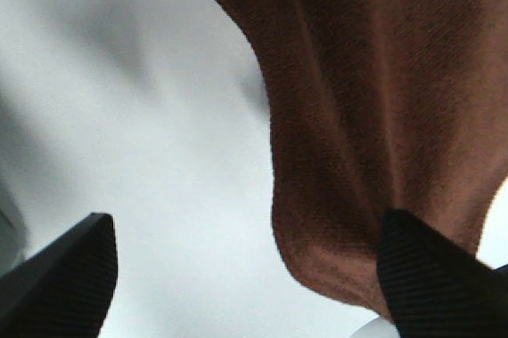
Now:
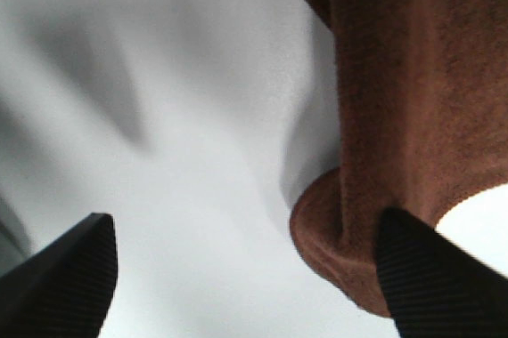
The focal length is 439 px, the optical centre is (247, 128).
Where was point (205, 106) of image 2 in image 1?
[173, 105]
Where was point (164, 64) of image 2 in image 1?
[140, 74]
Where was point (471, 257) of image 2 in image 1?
on the gripper
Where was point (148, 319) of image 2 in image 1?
[138, 306]
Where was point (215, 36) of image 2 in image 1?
[176, 51]
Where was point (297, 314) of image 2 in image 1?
[266, 291]
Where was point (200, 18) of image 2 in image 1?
[164, 38]
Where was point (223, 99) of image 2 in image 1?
[186, 98]
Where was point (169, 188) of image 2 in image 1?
[150, 176]
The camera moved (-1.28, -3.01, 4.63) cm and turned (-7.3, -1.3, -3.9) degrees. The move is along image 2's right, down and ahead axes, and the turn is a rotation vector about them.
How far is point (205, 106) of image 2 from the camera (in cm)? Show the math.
Match in image 1: (173, 105)
Lens distortion: small
Without the rotation = (173, 105) rotated by (7.3, 1.3, 3.9) degrees = (186, 44)
Parallax in y = 44 - 106 = -62 px
Pixels from centre = 44 - 128 = -84 px
Depth = (focal length * move down - pixels from centre * move ahead) / parallax = (439 * (-3.01) - (-84) * 4.63) / (-62) = (-1321.39 - (-388.92)) / (-62) = -932.47 / (-62) = 15.0 cm
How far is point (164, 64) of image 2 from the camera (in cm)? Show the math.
Match in image 1: (140, 74)
Lens distortion: small
Without the rotation = (140, 74) rotated by (7.3, 1.3, 3.9) degrees = (154, 9)
Parallax in y = 9 - 64 = -55 px
Pixels from centre = 9 - 128 = -119 px
Depth = (focal length * move down - pixels from centre * move ahead) / parallax = (439 * (-3.01) - (-119) * 4.63) / (-55) = (-1321.39 - (-550.97)) / (-55) = -770.42 / (-55) = 14.0 cm
